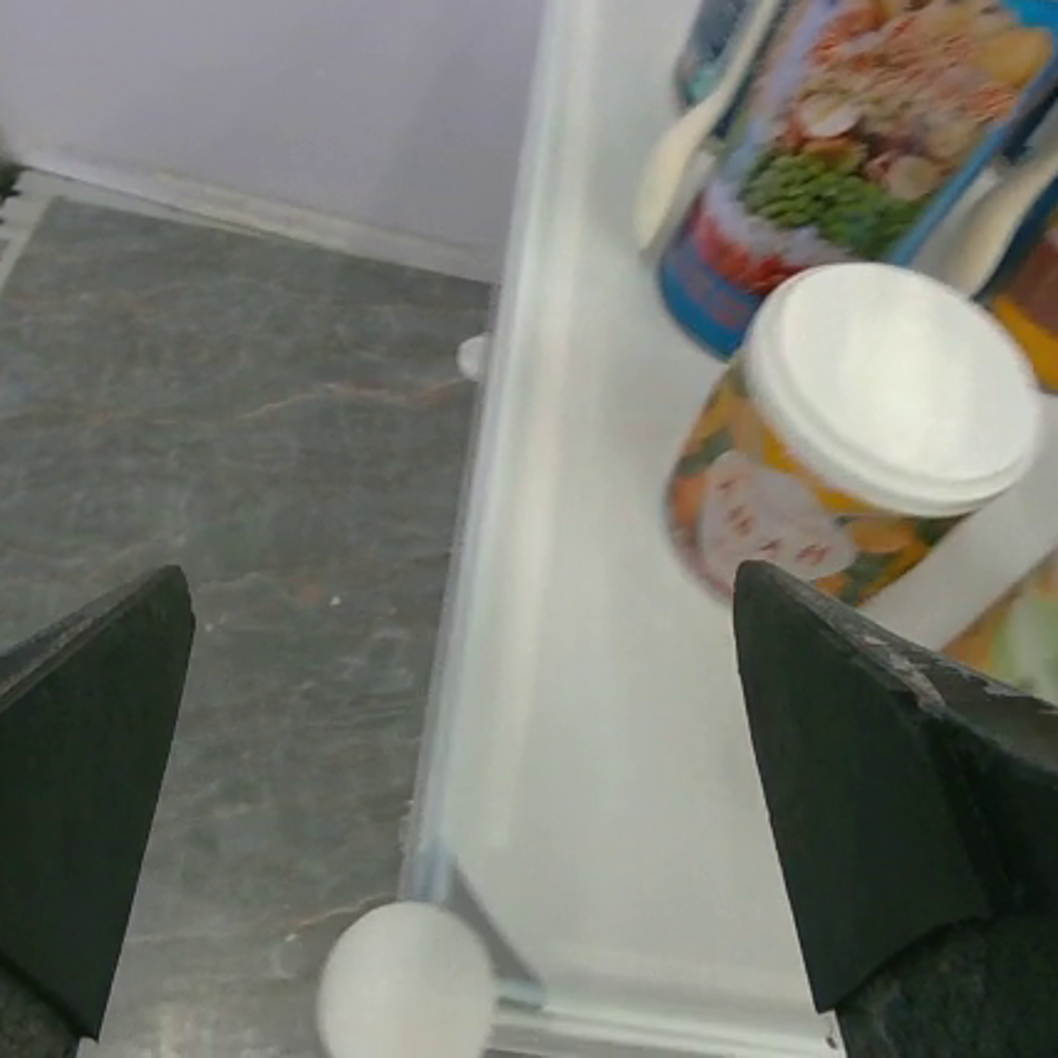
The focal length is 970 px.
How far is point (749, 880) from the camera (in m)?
0.214
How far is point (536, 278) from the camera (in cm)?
29.9
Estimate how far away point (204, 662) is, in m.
0.541
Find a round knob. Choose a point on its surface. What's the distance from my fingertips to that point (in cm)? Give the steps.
Where the fingertips would meet: pixel (458, 586), depth: about 14.9 cm
Round knob: pixel (405, 982), depth: about 18.9 cm
Forward = object depth - fingertip depth = 18.9 - 14.9 = 4.0 cm
Right of the fingertips: about -1.1 cm
Down from the fingertips: about 8.4 cm
Total distance = sqrt(forward^2 + right^2 + down^2) = sqrt(4.0^2 + (-1.1)^2 + 8.4^2) = 9.4 cm
